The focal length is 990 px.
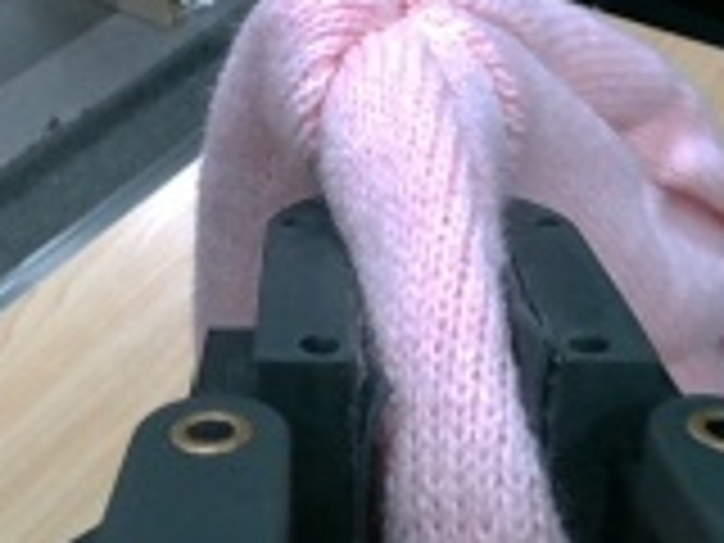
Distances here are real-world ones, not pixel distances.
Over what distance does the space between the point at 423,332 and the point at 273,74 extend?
4.0 centimetres

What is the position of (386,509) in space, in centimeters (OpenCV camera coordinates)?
(0.2, 1.9, 8.2)

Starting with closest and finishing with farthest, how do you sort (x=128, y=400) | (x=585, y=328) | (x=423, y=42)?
1. (x=585, y=328)
2. (x=423, y=42)
3. (x=128, y=400)

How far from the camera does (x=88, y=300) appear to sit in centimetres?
56.2

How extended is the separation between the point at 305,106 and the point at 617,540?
0.054 m

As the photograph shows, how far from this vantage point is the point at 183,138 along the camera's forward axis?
1.598m

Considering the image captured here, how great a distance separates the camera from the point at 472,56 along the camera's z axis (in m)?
0.111

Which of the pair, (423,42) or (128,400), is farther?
(128,400)

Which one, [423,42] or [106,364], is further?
[106,364]

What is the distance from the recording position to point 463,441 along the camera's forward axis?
81 mm

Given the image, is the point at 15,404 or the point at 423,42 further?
the point at 15,404

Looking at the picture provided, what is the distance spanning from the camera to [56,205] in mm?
1498

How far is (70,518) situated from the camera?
0.465 m

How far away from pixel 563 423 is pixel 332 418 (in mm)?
19

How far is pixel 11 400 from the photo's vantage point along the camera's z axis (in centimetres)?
51.6

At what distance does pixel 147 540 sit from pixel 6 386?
1.633 feet

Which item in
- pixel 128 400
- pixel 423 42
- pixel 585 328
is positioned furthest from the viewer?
pixel 128 400

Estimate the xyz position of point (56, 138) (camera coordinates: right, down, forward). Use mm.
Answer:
(-513, -225, 1615)

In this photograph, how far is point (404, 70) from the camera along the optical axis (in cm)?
10.2

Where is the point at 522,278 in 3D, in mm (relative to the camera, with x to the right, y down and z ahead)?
(14, 1, 90)

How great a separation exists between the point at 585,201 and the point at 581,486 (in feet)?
0.188

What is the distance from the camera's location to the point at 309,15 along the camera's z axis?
11.0 centimetres
